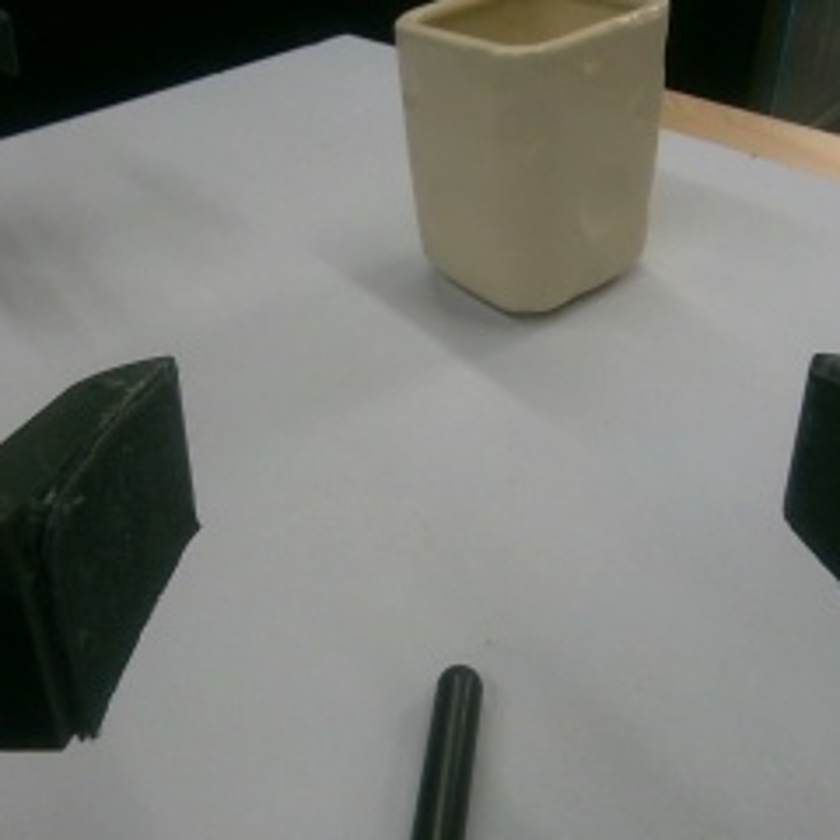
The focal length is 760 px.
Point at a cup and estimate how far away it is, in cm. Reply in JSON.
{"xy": [533, 75], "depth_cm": 24.7}
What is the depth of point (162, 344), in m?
0.329
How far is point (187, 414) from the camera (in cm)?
29.1
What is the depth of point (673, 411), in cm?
26.8
